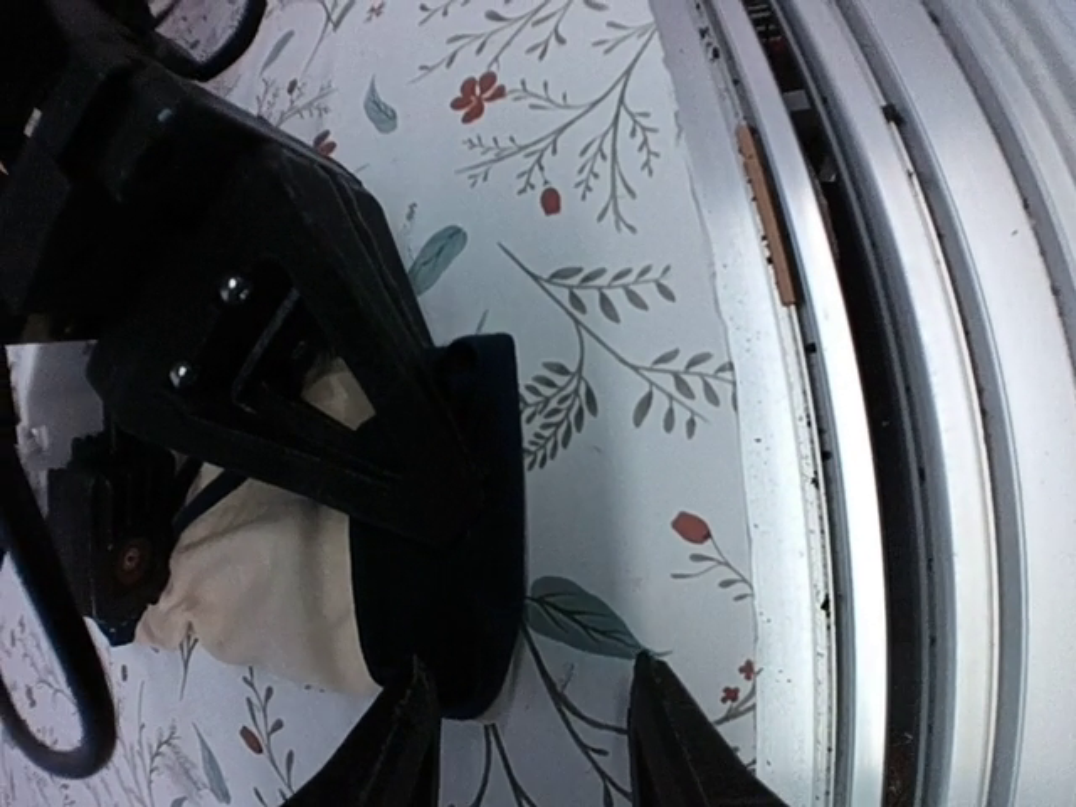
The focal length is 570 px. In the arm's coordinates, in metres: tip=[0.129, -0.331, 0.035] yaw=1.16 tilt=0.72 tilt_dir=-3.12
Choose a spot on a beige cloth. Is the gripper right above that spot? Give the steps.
Beige cloth: at (259, 587)
Spot straight below the gripper: (580, 649)
Offset right in the picture ≈ -0.083 m
Offset up in the picture ≈ 0.010 m
Picture right, in the arm's axes = (cos(yaw), sin(yaw)) = (cos(1.16), sin(1.16)) = (0.399, 0.917)
Picture up, in the arm's axes = (-sin(yaw), cos(yaw)) = (-0.917, 0.399)
Move = offset right · picture right + offset up · picture up = -0.083 · (0.399, 0.917) + 0.010 · (-0.917, 0.399) = (-0.042, -0.072) m
New position = tip + move = (0.129, -0.331) + (-0.042, -0.072) = (0.087, -0.403) m
Length of the move = √((-0.042)² + (-0.072)²) = 0.083 m
Lined up (within 0.02 m)? 0.083 ≥ 0.02, so no
